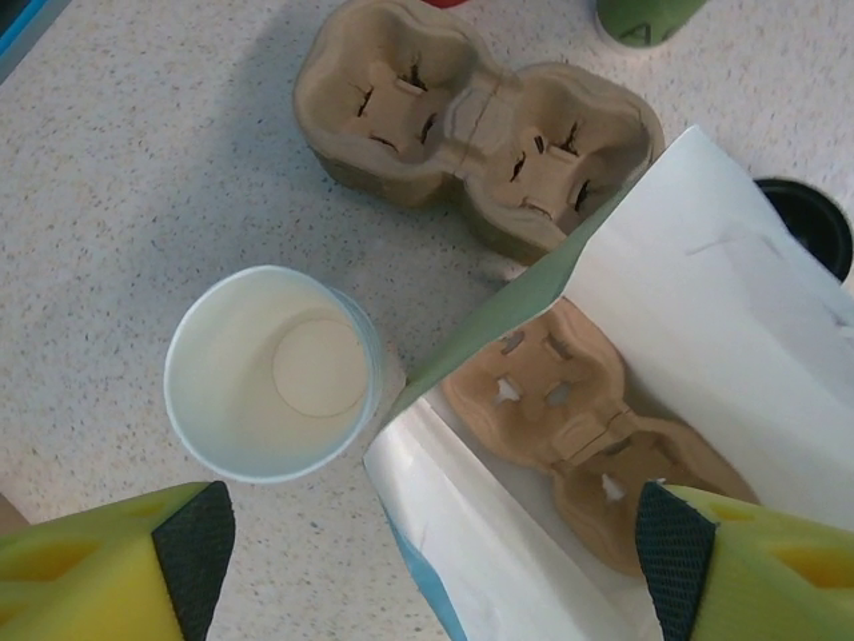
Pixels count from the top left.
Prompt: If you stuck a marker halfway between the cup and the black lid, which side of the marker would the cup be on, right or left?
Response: Left

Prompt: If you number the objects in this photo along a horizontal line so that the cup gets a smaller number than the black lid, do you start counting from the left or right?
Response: Left

